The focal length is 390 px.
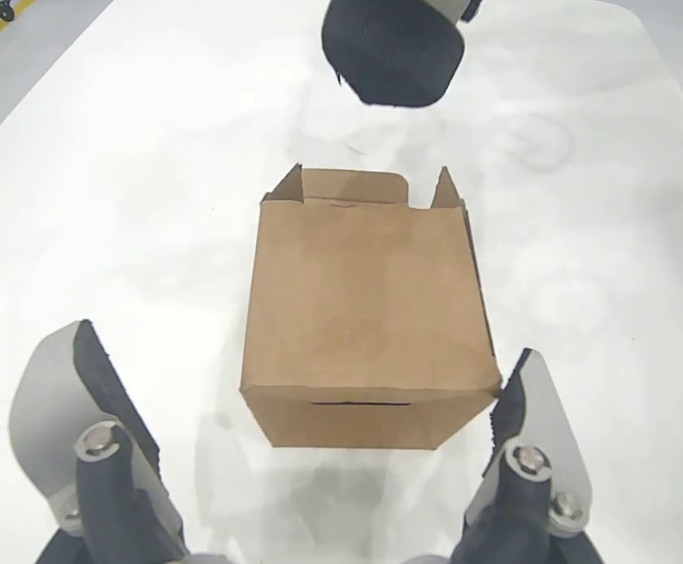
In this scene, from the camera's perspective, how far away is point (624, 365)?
0.704ft

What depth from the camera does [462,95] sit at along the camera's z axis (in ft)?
1.172

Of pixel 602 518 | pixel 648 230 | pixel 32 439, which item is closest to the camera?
pixel 32 439

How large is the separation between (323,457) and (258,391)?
0.079m

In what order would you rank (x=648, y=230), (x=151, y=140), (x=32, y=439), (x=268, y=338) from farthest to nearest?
(x=151, y=140) → (x=648, y=230) → (x=268, y=338) → (x=32, y=439)

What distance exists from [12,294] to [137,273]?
0.076 m

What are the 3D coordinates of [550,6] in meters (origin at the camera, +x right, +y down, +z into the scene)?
(0.239, -0.316, 0.476)

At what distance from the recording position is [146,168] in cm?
28.8

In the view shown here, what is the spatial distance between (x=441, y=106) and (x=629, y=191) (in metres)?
0.159

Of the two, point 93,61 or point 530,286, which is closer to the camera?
point 530,286

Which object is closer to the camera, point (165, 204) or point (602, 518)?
point (602, 518)

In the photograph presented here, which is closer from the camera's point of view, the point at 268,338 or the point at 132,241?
the point at 268,338

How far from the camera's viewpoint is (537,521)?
0.222 feet

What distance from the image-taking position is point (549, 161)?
0.314 m

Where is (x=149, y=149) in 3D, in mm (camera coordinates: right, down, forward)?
(-146, -101, 300)

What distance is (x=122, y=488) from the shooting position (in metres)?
0.069

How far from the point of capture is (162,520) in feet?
0.239

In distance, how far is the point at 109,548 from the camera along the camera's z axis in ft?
0.196

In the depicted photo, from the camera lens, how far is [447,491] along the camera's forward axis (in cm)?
17.1

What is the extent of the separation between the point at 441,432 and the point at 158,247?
200 millimetres

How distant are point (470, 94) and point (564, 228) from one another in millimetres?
158

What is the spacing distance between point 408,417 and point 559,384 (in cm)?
11.2

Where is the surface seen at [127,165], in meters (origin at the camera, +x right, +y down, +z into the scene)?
(-0.158, -0.086, 0.289)
